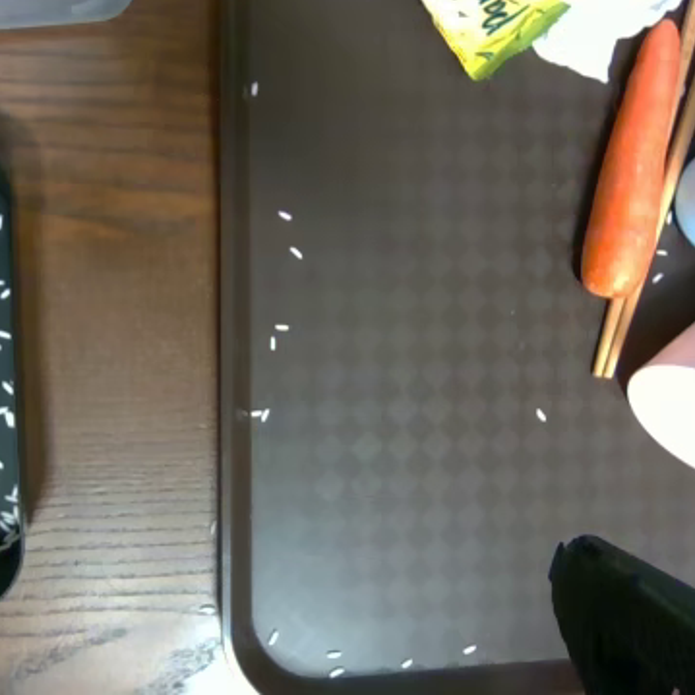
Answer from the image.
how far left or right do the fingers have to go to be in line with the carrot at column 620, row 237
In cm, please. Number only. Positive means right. 16.6
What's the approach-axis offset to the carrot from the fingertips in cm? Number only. 21.2
